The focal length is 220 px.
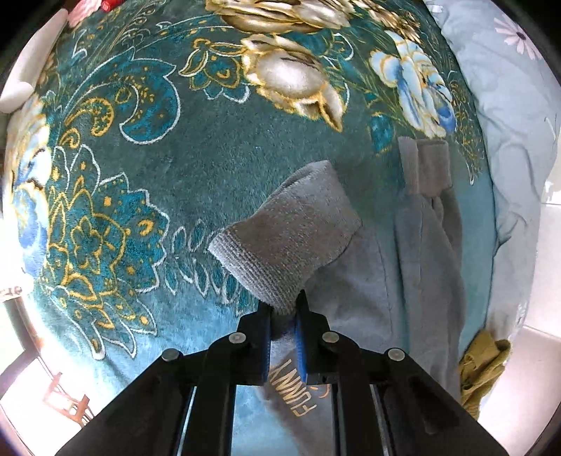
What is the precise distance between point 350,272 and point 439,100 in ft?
1.032

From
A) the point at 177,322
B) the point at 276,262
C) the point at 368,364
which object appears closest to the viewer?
the point at 368,364

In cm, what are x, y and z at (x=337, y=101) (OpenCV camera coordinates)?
(5.5, -12.8, 16.7)

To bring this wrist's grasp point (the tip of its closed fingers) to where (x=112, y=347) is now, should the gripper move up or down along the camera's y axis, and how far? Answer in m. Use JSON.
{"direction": "down", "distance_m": 0.058}

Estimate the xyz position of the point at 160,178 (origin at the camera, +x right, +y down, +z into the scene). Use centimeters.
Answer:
(-8.5, -4.4, 13.2)

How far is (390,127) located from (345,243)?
153 mm

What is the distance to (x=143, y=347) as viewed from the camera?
0.447ft

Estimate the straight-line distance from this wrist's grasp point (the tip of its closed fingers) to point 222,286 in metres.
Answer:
0.046

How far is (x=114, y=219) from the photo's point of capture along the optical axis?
124 millimetres

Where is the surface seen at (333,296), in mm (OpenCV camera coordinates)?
(39, 41, 148)

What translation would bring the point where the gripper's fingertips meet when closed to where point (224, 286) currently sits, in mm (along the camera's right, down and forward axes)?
(-39, -1, 21)

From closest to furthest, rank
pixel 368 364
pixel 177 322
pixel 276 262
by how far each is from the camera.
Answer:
pixel 368 364 < pixel 276 262 < pixel 177 322

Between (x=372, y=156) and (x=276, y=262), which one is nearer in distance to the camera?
(x=276, y=262)

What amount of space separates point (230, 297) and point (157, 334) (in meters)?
0.069

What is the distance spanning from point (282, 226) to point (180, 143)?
0.327 ft

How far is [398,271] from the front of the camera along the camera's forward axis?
0.180m

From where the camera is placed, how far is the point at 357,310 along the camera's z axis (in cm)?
15.8

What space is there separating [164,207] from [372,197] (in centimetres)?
16.7

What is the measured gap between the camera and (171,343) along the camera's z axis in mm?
143

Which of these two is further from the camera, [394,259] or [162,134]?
[394,259]

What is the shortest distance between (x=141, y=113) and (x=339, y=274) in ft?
0.645

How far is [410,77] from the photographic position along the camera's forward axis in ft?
0.626

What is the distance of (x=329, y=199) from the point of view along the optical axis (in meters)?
0.129

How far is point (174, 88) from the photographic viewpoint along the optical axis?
0.413 feet

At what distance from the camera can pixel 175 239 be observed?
140mm

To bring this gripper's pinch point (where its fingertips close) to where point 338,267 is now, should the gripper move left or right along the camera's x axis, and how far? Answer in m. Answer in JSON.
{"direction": "right", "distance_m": 0.042}

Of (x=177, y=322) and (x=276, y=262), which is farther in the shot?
(x=177, y=322)
